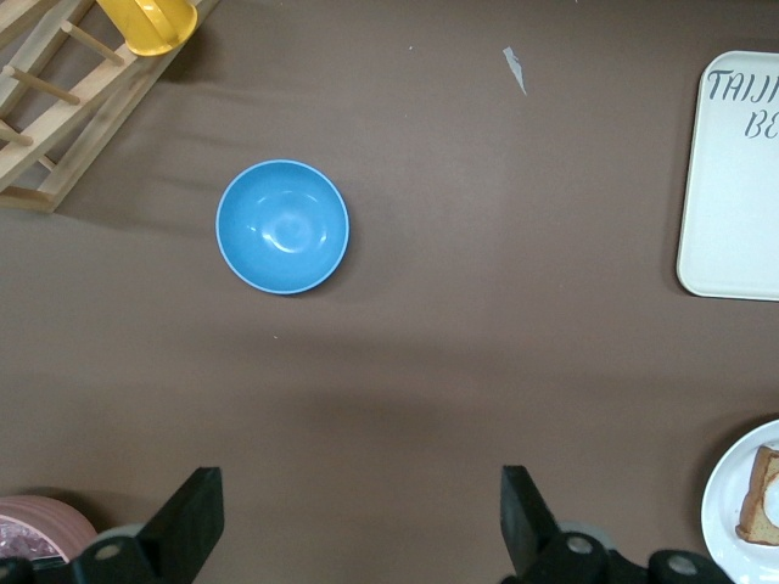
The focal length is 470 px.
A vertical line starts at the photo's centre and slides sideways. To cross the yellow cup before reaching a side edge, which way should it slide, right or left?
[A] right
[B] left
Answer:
B
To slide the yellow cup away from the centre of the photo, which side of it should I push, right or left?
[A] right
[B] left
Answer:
A
